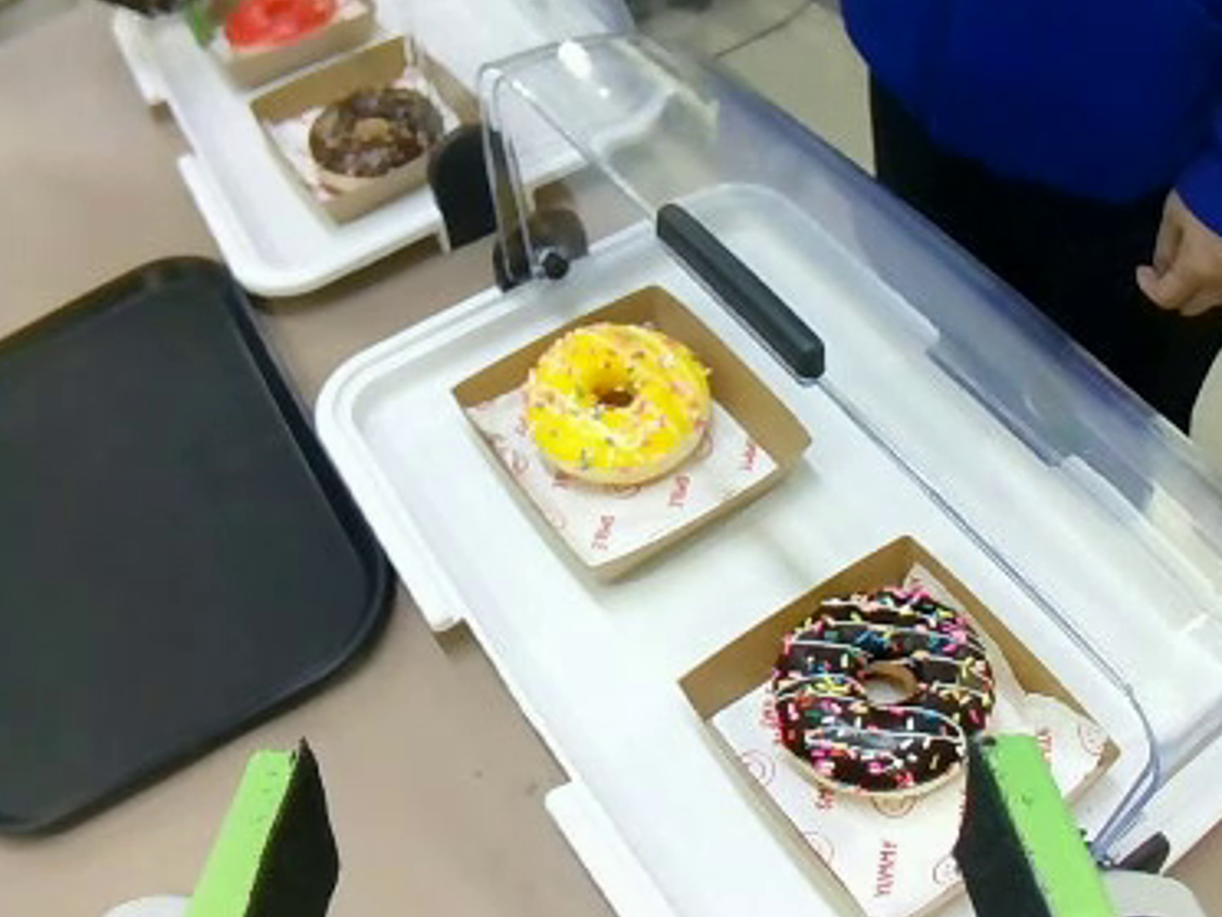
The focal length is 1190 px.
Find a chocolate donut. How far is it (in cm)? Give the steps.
Location: (885, 747)
Endpoints: (773, 691), (993, 691)
Span in the image = 993 - 773 = 220 px
Physical span ≈ 9.2 cm
Distance from the camera = focal length · physical span / span in the image = 1190 · 9.2 / 220 = 49.8 cm
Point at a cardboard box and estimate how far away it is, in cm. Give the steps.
Location: (642, 517)
Endpoints: (516, 496), (741, 361)
Span in the image = √((741 - 516)² + (496 - 361)²) = 262 px
Physical span ≈ 13.4 cm
Distance from the camera = focal length · physical span / span in the image = 1190 · 13.4 / 262 = 60.9 cm
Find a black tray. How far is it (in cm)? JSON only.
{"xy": [139, 563], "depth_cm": 57.5}
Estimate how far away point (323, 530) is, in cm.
58.7
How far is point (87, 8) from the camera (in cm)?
99.3
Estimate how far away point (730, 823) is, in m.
0.471
